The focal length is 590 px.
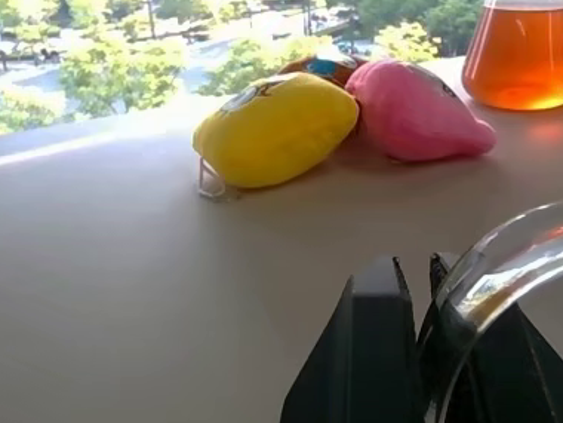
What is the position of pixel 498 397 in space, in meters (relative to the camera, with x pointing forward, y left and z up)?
(0.062, -0.024, -0.021)

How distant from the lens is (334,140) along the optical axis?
35.7 cm

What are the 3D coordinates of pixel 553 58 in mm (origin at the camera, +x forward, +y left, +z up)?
(441, -216, 122)

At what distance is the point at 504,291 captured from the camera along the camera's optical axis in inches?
2.94

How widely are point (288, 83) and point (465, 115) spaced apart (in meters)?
0.12

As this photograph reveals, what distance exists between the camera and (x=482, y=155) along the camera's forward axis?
382 millimetres

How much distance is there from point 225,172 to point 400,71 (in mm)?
125

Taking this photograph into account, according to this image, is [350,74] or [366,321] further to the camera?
[350,74]

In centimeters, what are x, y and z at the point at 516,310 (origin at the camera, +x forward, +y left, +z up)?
(7.2, -3.0, -1.3)

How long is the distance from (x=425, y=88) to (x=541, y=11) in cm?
15.1

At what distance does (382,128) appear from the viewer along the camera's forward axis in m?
0.36

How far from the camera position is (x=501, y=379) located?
0.06 meters

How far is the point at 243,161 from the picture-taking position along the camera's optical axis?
0.34m

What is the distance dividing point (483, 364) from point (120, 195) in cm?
32.0

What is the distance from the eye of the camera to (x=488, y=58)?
460 mm

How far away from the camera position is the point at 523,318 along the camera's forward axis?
71 millimetres

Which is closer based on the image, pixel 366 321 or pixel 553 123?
pixel 366 321

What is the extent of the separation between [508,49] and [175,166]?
273 millimetres

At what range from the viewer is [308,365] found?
7.1 cm

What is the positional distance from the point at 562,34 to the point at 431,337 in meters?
0.44
